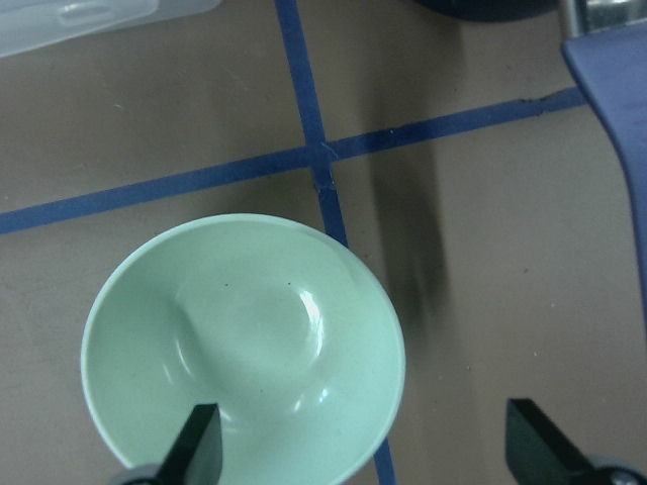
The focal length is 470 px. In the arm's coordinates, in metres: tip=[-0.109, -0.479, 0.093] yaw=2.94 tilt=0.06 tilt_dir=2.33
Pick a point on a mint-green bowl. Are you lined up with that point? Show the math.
Mint-green bowl: at (248, 313)
Going straight down, the gripper lands at: (343, 340)
Gap right in the picture ≈ -0.047 m
Gap up in the picture ≈ 0.010 m
Picture right, in the arm's axes = (cos(yaw), sin(yaw)) = (cos(2.94), sin(2.94)) = (-0.980, 0.200)
Picture up, in the arm's axes = (-sin(yaw), cos(yaw)) = (-0.200, -0.980)
Move = gap right × picture right + gap up × picture up = -0.047 × (-0.980, 0.200) + 0.010 × (-0.200, -0.980) = (0.044, -0.019) m
Target = tip + move = (-0.109, -0.479) + (0.044, -0.019) = (-0.065, -0.498) m
Distance to move = √(0.044² + (-0.019)²) = 0.048 m
Lined up (within 0.02 m)? 0.048 ≥ 0.02, so no
